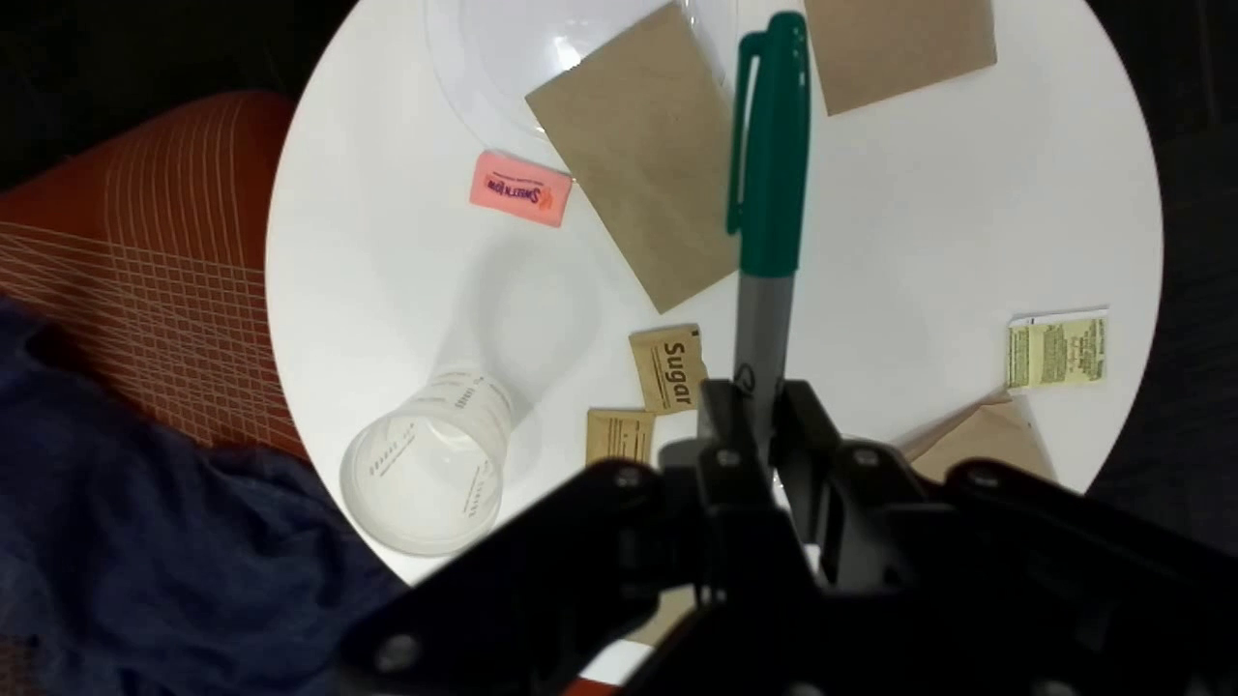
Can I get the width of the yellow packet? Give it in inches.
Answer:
2.6
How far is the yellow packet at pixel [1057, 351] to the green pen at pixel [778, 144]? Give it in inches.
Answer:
17.0
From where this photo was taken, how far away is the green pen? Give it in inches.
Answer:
5.5
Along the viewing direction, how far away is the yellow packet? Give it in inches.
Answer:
18.9
